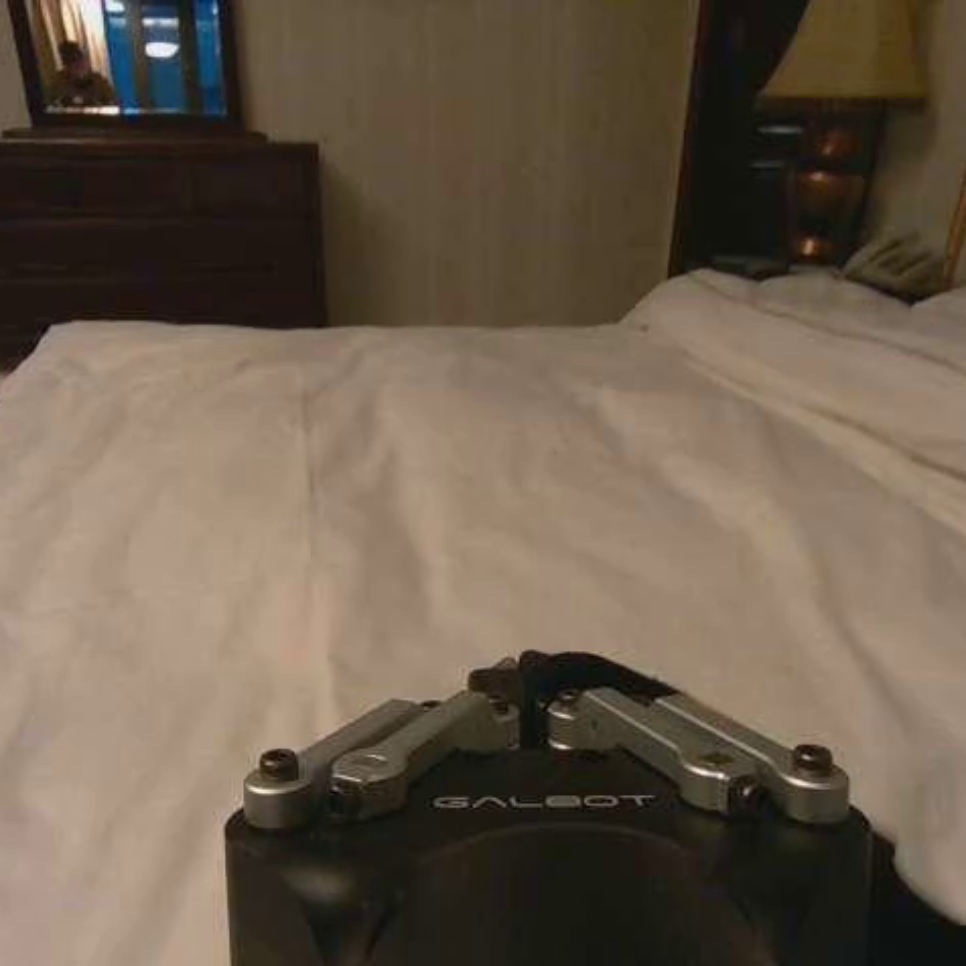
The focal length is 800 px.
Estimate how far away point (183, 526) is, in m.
0.70
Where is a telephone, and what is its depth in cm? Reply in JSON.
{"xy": [900, 264], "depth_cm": 193.5}
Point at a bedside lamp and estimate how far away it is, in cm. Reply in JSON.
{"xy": [849, 65], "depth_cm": 193.8}
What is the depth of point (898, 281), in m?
1.89
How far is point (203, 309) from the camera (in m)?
2.62
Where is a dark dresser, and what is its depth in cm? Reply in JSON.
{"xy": [185, 232], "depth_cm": 250.7}
